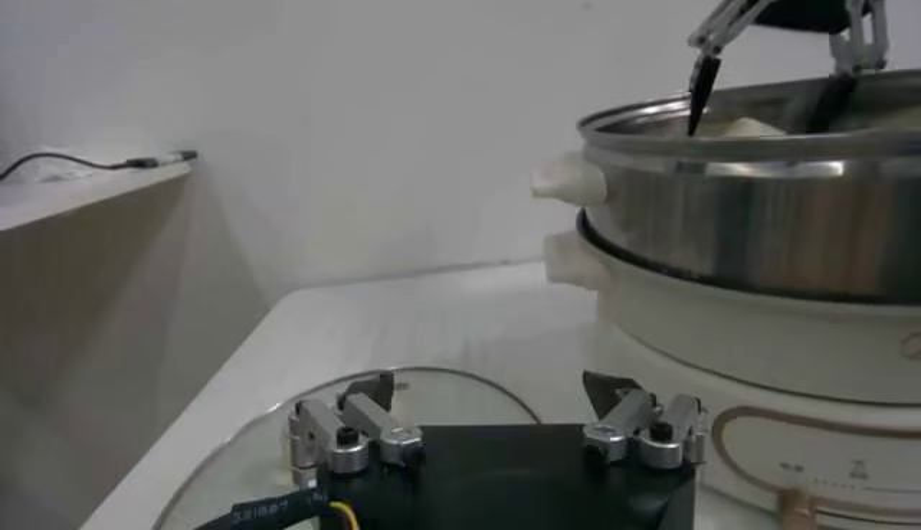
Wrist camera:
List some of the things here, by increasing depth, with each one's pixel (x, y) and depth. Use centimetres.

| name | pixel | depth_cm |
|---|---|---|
| stainless steel steamer pot | [835, 215] | 19.4 |
| white electric cooker | [820, 401] | 23.2 |
| white shelf | [20, 203] | 45.4 |

